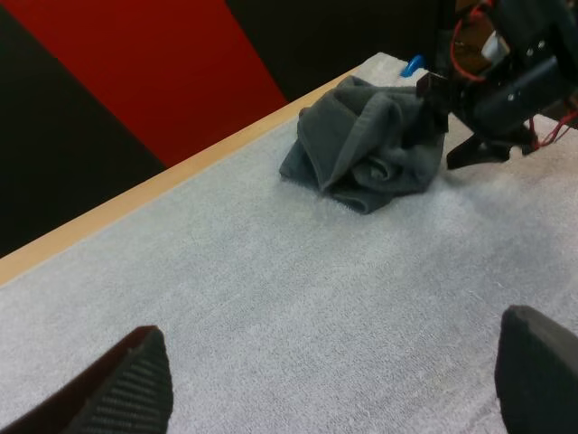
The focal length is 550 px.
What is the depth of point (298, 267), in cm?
51.7
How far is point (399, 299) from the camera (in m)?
0.472
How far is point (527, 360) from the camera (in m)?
0.087
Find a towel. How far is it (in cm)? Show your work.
Position in the image: (366, 146)
Edges: (299, 117), (439, 168)
Size in pixels = √((439 - 299)² + (168 - 117)²) = 149 px
Real size ≈ 15.4 cm
Distance = focal length · real size / size in pixels = 550 · 15.4 / 149 = 56.8 cm
